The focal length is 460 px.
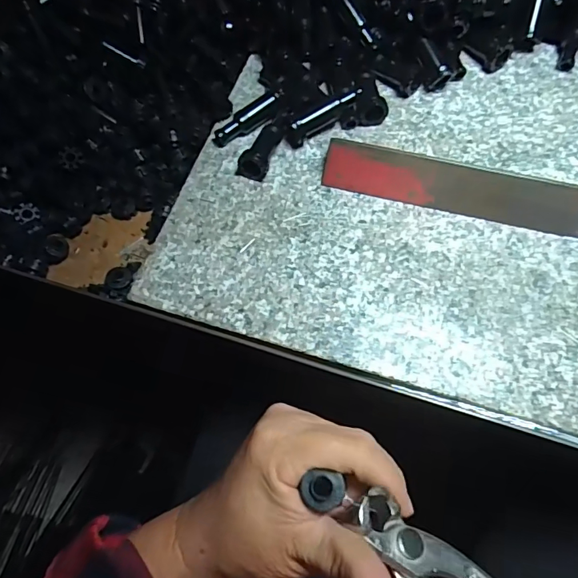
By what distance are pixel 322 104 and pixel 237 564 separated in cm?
32.5

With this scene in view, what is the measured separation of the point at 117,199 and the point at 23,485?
930 millimetres

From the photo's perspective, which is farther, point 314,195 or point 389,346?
point 314,195

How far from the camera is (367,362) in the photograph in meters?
0.30

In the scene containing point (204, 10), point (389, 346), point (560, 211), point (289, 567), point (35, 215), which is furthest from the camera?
point (204, 10)

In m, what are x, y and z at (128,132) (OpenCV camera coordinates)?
(-0.139, -0.135, 0.395)

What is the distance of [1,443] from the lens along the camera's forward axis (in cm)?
104.5

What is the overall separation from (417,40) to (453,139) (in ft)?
0.31

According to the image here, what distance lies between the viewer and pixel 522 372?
0.975ft

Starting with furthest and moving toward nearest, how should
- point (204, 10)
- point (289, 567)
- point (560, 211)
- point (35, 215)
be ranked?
point (204, 10) > point (35, 215) > point (560, 211) > point (289, 567)

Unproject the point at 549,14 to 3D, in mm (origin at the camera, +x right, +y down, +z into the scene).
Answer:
(238, -250, 417)

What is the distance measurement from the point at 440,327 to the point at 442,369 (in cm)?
2.9

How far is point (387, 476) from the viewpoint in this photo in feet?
0.65

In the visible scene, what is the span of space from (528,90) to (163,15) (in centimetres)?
33.2

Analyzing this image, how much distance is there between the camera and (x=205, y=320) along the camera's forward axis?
1.046 feet

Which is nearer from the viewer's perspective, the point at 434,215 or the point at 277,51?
the point at 434,215

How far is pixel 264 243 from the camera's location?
0.34 m

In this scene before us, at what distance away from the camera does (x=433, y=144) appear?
381mm

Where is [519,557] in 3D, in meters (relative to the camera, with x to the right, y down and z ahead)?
(0.215, 0.250, 0.428)

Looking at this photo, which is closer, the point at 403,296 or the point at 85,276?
the point at 403,296

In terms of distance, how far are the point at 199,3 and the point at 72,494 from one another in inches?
39.78

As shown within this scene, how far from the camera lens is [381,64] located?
1.328ft

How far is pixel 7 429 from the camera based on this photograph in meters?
1.04
